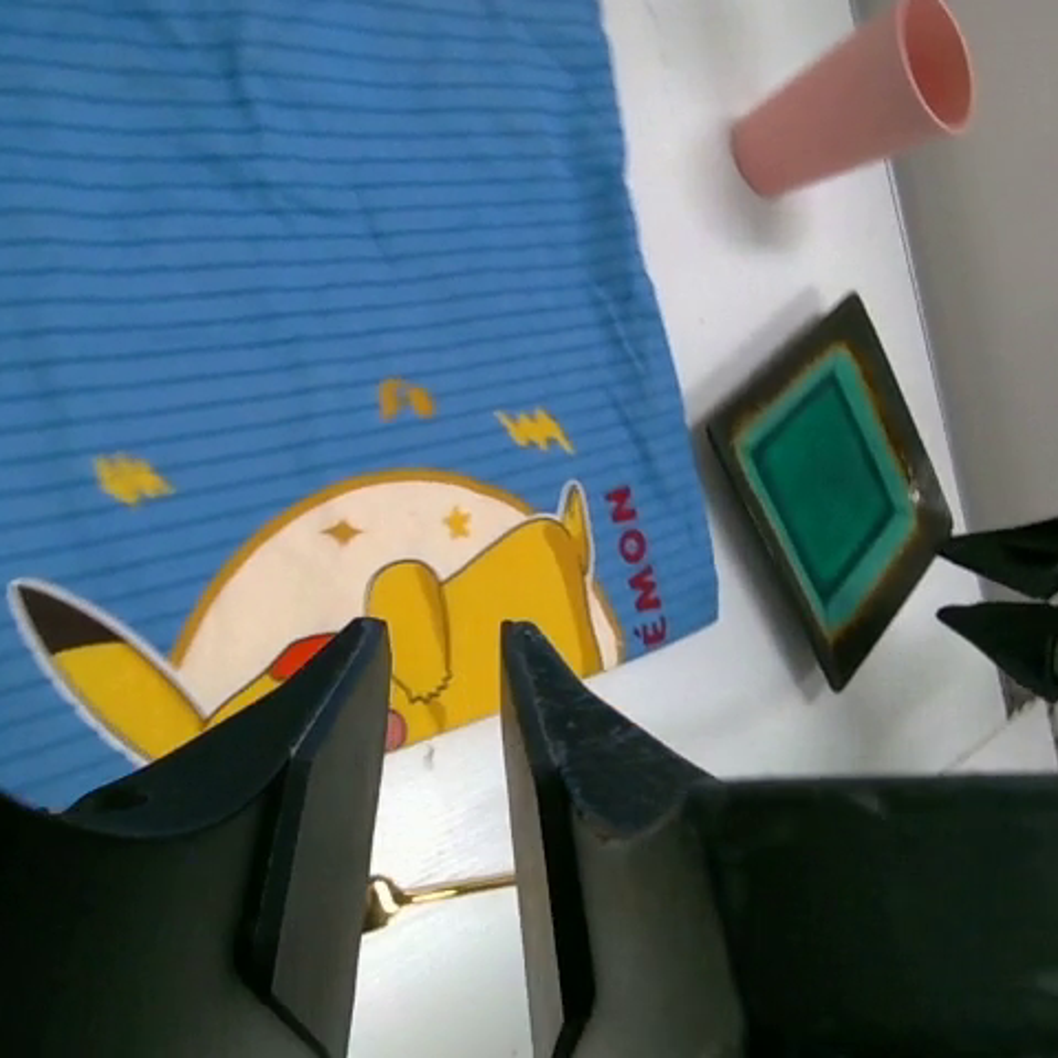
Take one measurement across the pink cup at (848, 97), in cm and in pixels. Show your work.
True size ~ 6.8 cm
Edge pixels: (833, 52), (870, 160)
Apparent size = sqrt((870 - 833)**2 + (160 - 52)**2) = 114 px
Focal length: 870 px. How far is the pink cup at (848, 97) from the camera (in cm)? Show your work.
Distance from the camera = focal length * true size / apparent size = 870 * 6.8 / 114 = 51.9 cm
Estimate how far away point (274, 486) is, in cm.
37.2
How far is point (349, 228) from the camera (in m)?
0.404
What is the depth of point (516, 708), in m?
0.107
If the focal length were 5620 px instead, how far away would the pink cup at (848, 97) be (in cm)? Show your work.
Distance from the camera = focal length * true size / apparent size = 5620 * 6.8 / 114 = 335.2 cm
